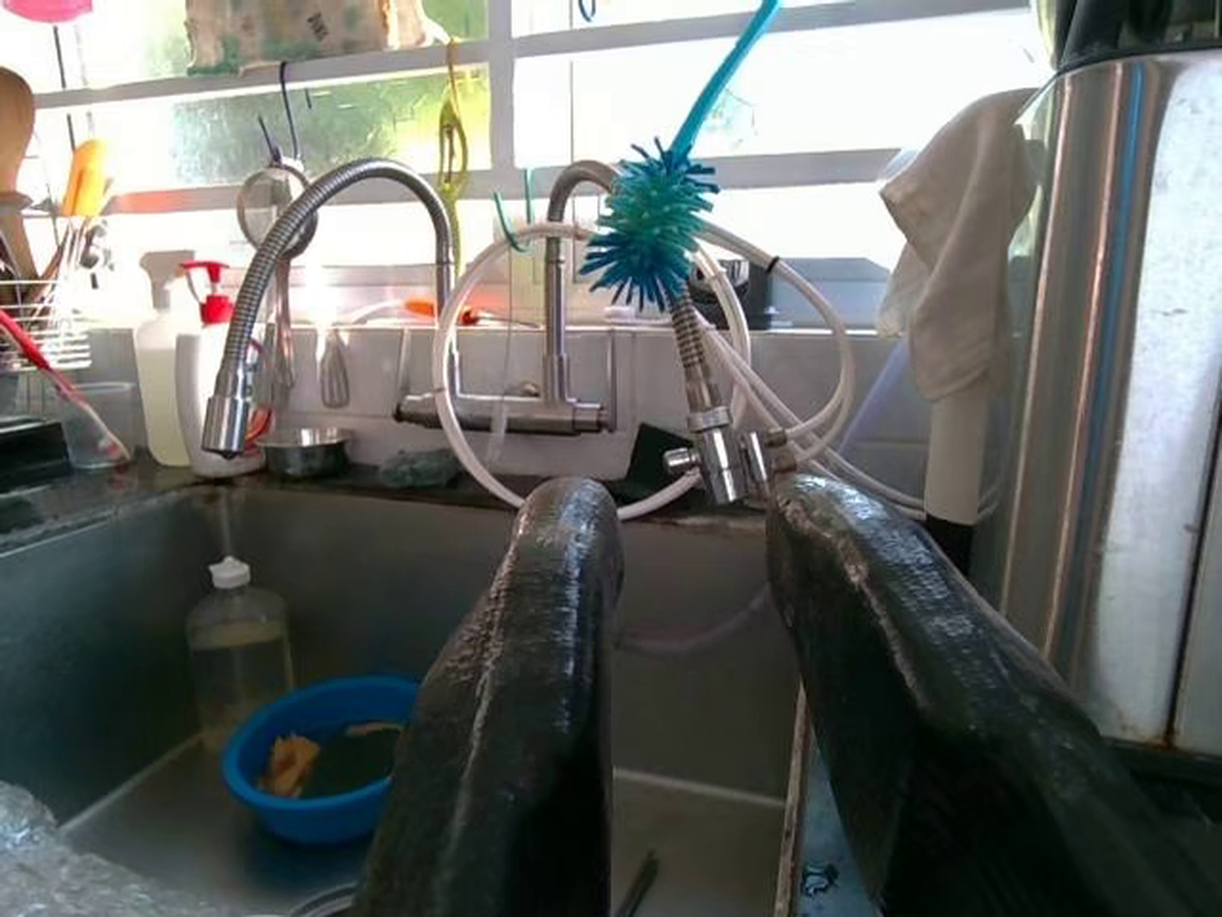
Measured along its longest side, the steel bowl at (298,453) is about 0.07 meters.
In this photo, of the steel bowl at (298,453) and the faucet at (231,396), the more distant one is the steel bowl.
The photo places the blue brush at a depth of 0.41 meters.
